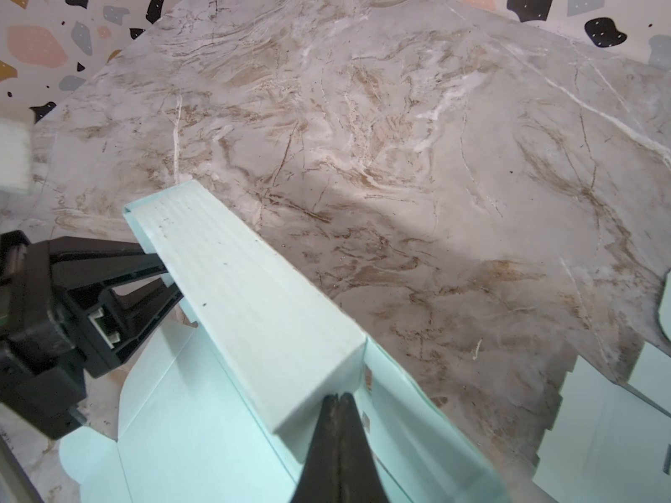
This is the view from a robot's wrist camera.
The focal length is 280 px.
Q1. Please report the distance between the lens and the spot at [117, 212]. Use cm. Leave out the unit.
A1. 33.4

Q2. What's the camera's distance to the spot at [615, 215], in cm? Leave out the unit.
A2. 27.4

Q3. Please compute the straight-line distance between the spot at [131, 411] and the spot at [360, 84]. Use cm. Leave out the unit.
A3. 40.2

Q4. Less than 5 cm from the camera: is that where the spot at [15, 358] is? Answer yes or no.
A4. no

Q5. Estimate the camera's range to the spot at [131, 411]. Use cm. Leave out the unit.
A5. 23.1

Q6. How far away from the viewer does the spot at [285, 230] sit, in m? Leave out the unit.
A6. 0.304

